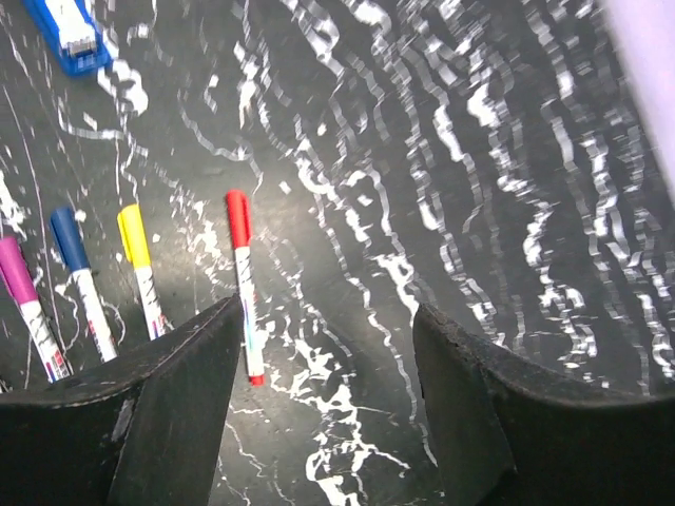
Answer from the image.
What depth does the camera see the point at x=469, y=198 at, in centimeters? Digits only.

38.9

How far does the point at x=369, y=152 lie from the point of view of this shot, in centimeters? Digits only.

35.4

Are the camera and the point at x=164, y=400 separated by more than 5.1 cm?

Yes

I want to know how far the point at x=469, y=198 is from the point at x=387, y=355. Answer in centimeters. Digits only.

16.6

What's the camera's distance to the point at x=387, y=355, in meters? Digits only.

0.345

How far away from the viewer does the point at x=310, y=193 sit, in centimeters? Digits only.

33.2

